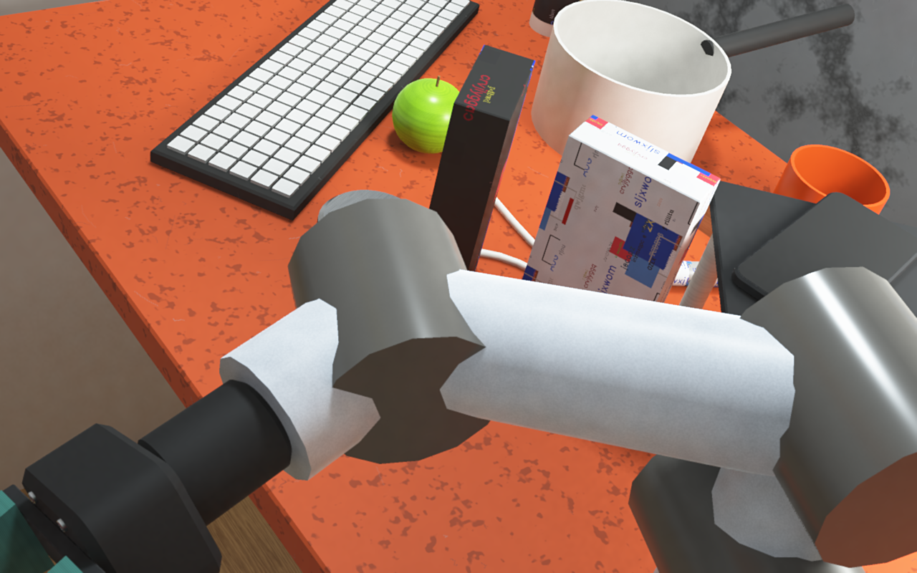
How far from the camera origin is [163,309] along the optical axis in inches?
29.79

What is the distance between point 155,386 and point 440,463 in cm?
102.8

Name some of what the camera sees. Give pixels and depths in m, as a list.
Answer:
- box (618, 215): 0.697 m

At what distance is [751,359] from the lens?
404mm

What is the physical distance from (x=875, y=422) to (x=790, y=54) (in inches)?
42.84

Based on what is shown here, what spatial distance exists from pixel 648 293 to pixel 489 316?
306 millimetres

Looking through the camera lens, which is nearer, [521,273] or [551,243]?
[551,243]

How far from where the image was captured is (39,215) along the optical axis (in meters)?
1.287

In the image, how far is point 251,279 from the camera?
0.797 metres

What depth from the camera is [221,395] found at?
421 mm

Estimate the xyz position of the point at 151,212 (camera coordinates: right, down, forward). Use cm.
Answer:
(-23.7, -5.7, 82.9)

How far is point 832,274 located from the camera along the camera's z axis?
1.368 feet

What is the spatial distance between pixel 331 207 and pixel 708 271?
0.286m

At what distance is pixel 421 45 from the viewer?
1.069 m

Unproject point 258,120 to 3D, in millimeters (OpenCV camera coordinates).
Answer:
(-171, -142, 918)

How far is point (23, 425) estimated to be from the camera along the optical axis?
1502mm

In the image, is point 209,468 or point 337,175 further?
point 337,175

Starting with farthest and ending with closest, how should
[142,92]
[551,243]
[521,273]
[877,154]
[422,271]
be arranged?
1. [877,154]
2. [142,92]
3. [521,273]
4. [551,243]
5. [422,271]
